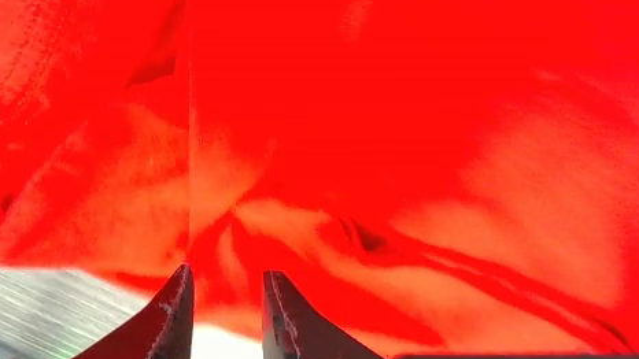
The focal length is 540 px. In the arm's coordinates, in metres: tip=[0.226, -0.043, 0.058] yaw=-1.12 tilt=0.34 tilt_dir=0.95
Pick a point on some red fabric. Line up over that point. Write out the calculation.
Red fabric: pixel (395, 95)
Going straight down, the gripper lands at: (248, 214)
Offset right in the picture ≈ 0.041 m
Offset up in the picture ≈ 0.043 m
Picture right, in the arm's axes = (cos(yaw), sin(yaw)) = (cos(-1.12), sin(-1.12)) = (0.436, -0.900)
Picture up, in the arm's axes = (-sin(yaw), cos(yaw)) = (0.900, 0.436)
Move = offset right · picture right + offset up · picture up = 0.041 · (0.436, -0.900) + 0.043 · (0.900, 0.436) = (0.057, -0.018) m
Goal = tip + move = (0.226, -0.043) + (0.057, -0.018) = (0.283, -0.061) m
Length of the move = √(0.057² + (-0.018)²) = 0.060 m
Lined up before the move (within 0.02 m)? 0.060 ≥ 0.02, so no
